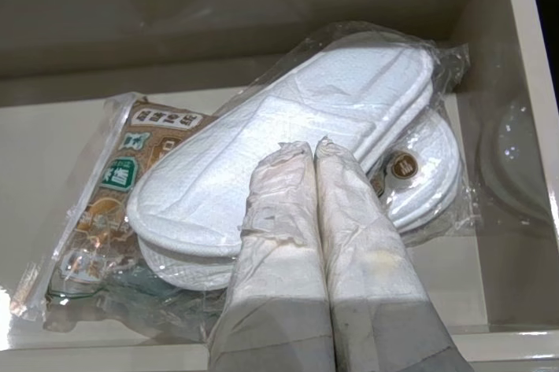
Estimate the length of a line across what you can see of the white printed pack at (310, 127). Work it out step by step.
Actual size ≈ 25.6 cm
Endpoints: (146, 261), (417, 41)
Size in the image = √((417 − 146)² + (261 − 41)²) = 349 px
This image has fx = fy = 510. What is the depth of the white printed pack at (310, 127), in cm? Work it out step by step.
Depth = focal length × actual size ÷ size in the image = 510 × 25.6 ÷ 349 = 37.4 cm
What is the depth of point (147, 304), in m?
0.383
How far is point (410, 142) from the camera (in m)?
0.391
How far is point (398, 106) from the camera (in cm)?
36.0
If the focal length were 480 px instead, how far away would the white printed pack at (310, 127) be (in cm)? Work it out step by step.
Depth = focal length × actual size ÷ size in the image = 480 × 25.6 ÷ 349 = 35.2 cm
